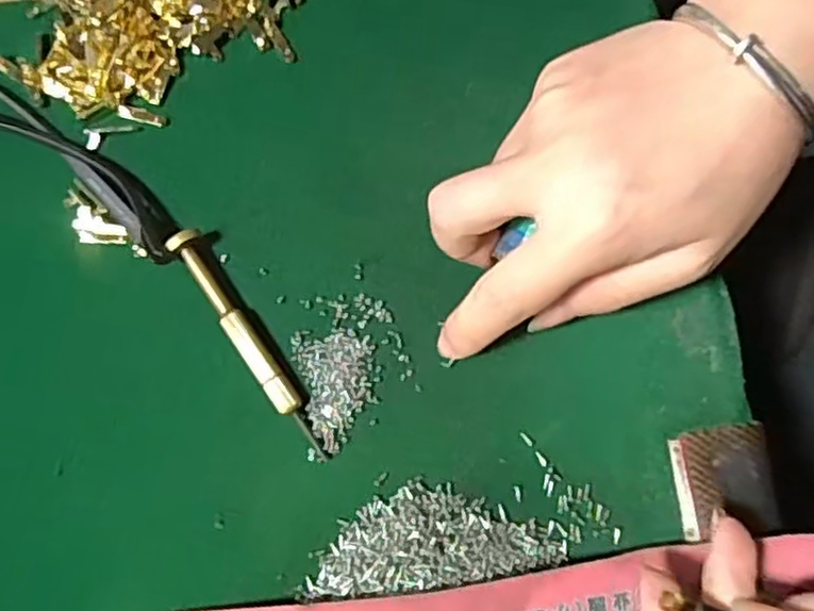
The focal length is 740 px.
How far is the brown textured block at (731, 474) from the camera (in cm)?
25.4
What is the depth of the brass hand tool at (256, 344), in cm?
26.3
